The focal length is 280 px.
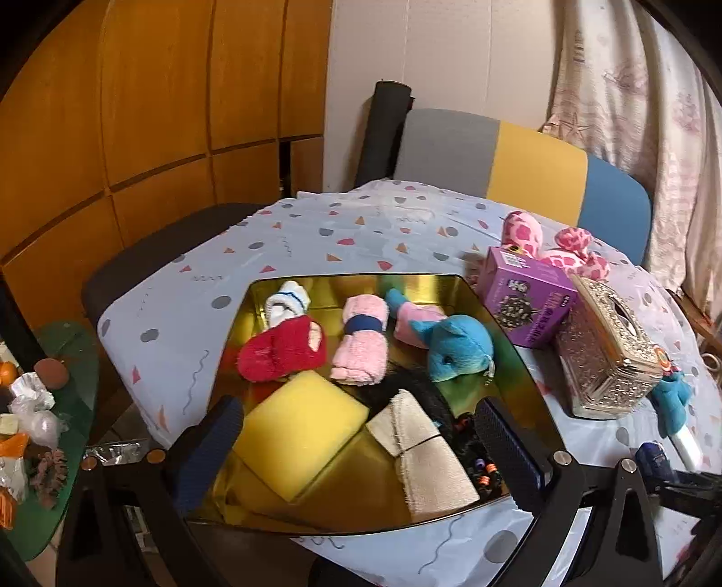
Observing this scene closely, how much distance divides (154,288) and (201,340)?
7.80 inches

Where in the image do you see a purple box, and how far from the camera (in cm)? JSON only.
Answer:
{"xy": [526, 298], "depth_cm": 27.9}

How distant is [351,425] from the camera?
20.6 cm

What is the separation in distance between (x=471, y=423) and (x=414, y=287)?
202 millimetres

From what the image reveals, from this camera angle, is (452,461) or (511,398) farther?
(511,398)

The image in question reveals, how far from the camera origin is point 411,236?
540 millimetres

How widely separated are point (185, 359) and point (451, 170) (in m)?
1.023

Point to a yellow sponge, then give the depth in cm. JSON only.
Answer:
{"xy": [300, 434], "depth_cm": 19.1}

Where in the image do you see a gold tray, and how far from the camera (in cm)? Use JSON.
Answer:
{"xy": [361, 277], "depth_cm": 34.2}

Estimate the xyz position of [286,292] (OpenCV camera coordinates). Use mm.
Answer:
(-79, -25, 297)

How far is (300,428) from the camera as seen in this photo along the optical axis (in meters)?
0.194

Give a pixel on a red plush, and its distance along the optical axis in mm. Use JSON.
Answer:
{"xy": [282, 348], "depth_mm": 232}

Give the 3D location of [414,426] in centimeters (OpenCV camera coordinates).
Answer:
(4.3, 8.3, 19.4)

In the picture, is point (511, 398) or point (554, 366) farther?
point (554, 366)

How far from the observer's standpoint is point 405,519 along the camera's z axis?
170 millimetres

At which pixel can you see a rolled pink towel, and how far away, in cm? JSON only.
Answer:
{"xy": [363, 343], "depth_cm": 25.7}

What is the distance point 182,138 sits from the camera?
1.937 ft

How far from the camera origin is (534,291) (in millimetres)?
272

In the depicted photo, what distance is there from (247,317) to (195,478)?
0.252 meters

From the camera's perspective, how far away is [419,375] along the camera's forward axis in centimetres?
25.6

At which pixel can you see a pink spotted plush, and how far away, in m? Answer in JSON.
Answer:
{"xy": [562, 260], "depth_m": 0.358}

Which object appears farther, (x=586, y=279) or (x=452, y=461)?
(x=586, y=279)

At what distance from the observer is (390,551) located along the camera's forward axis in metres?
0.152
